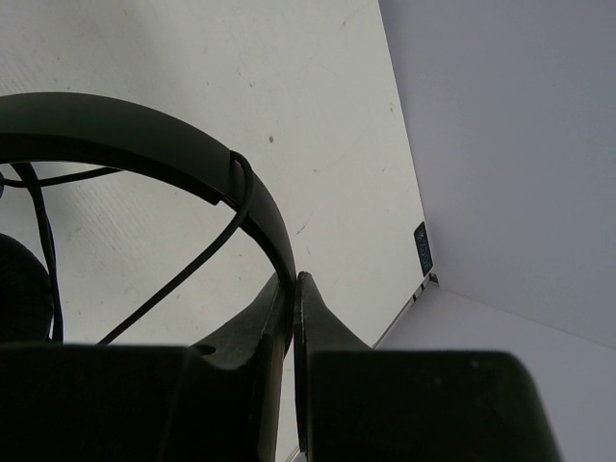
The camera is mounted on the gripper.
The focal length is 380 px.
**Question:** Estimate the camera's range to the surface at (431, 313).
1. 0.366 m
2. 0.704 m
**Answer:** 2

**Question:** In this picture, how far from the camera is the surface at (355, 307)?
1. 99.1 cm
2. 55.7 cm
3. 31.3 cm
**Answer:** 2

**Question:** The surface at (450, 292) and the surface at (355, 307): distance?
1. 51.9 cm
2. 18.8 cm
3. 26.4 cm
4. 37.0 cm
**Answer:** 3

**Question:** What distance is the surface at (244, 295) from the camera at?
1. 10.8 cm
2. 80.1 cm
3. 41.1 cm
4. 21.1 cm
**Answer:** 3

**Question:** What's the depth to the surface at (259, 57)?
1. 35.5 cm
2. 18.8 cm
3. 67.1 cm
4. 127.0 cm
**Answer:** 1

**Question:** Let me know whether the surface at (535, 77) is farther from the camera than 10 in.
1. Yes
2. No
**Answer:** 1

